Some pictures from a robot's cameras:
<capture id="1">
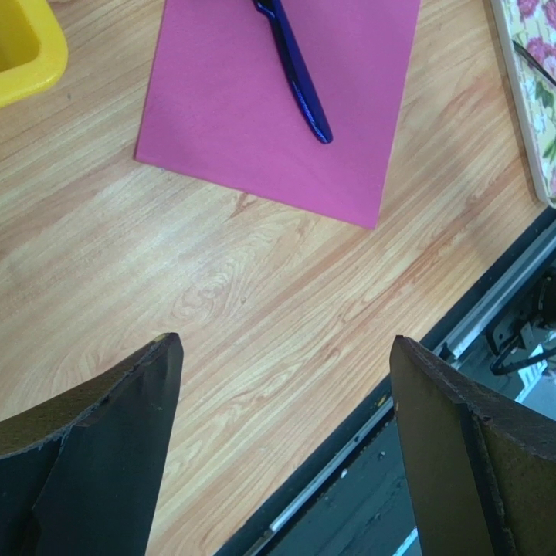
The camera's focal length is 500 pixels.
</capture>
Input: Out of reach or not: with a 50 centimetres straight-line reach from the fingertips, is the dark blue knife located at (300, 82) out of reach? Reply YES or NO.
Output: NO.
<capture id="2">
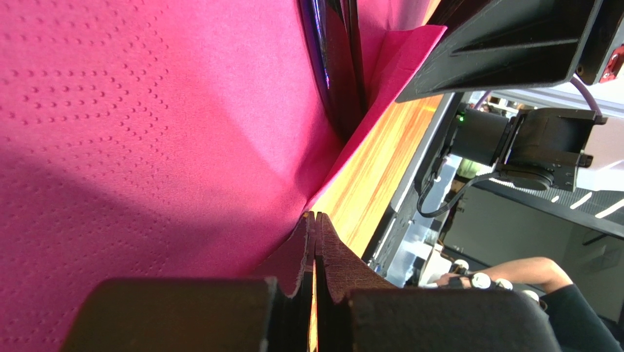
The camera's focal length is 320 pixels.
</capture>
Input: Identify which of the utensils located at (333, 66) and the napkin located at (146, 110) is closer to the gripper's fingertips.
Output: utensils
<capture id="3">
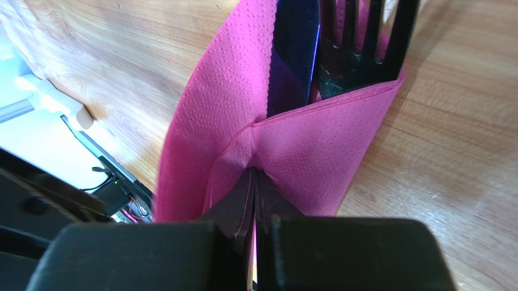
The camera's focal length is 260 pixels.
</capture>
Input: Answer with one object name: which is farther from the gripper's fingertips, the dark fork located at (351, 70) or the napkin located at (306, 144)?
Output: dark fork
